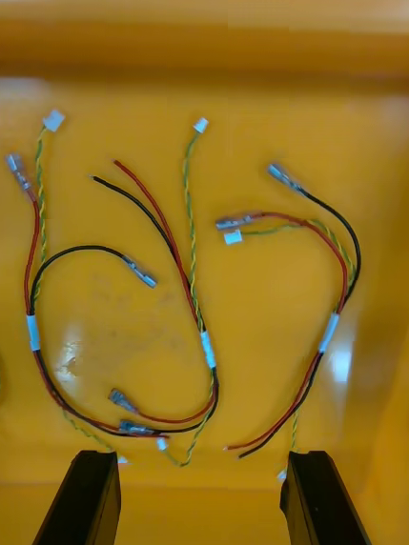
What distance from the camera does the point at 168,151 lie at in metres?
0.170

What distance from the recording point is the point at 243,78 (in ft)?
0.517

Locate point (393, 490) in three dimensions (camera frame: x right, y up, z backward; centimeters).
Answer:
(11.6, -13.4, -22.6)

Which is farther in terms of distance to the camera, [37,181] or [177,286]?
[177,286]

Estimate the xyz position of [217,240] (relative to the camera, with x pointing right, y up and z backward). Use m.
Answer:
(0.007, 0.016, -0.187)

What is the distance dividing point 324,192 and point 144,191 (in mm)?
84

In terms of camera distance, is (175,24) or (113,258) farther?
(113,258)

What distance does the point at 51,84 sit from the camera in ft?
0.519

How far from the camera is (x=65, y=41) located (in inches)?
4.68

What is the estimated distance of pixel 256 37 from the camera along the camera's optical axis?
0.107 meters

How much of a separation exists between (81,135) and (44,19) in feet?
0.234

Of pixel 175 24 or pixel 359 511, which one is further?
pixel 359 511

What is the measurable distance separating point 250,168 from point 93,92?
0.245 feet

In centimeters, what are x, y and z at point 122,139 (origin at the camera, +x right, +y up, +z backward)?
(-3.6, 5.9, -16.8)

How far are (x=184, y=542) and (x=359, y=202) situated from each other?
236mm

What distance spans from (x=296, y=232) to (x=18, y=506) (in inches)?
10.20

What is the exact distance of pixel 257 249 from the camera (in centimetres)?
18.9

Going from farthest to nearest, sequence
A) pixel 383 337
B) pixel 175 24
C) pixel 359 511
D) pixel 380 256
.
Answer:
pixel 359 511, pixel 383 337, pixel 380 256, pixel 175 24

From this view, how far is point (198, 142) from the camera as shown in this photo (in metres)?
0.168

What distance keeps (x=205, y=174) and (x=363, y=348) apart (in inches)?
5.24

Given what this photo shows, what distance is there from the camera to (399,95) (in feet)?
0.524

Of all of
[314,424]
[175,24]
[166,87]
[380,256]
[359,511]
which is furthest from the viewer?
[359,511]

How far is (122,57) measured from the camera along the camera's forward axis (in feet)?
0.460
